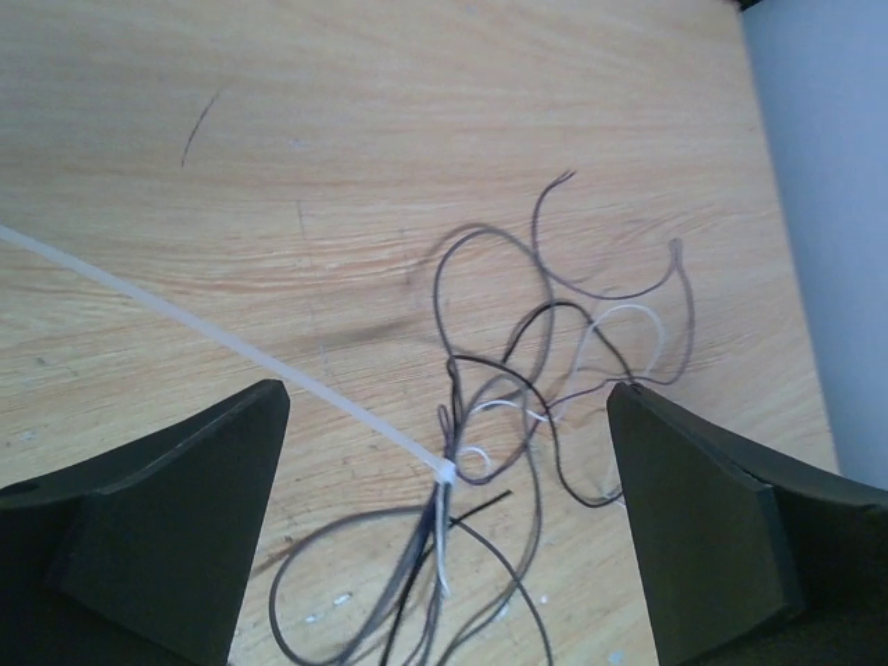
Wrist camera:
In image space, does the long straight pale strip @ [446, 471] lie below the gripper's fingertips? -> Yes.
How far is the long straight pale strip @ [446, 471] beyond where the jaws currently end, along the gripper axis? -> 5.6 cm.
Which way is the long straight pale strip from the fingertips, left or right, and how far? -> Right: 0.7 cm.
